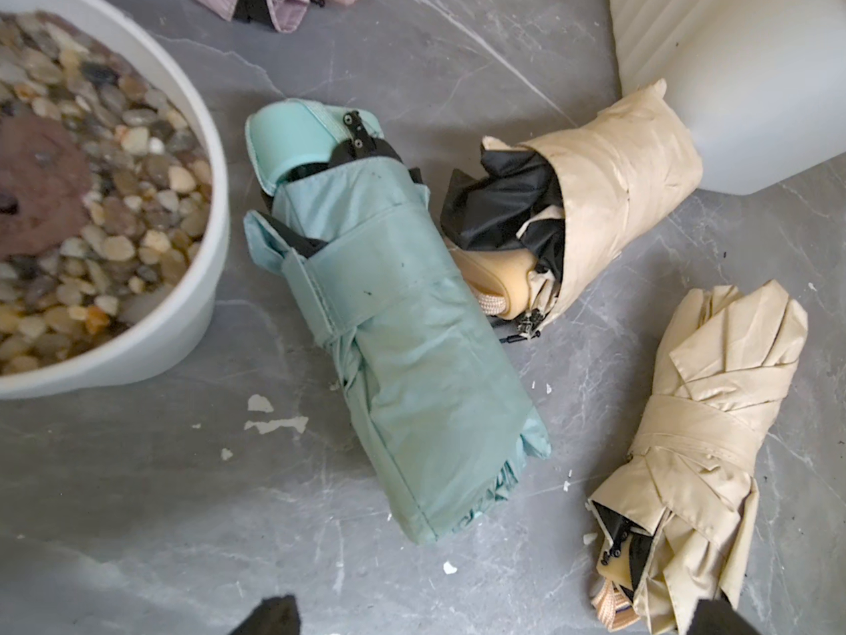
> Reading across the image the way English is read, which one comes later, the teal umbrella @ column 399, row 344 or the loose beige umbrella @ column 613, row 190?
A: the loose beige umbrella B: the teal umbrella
A: the loose beige umbrella
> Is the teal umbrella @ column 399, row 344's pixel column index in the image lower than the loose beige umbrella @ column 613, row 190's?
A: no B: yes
B: yes
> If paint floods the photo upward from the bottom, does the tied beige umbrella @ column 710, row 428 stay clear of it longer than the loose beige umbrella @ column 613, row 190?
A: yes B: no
B: no
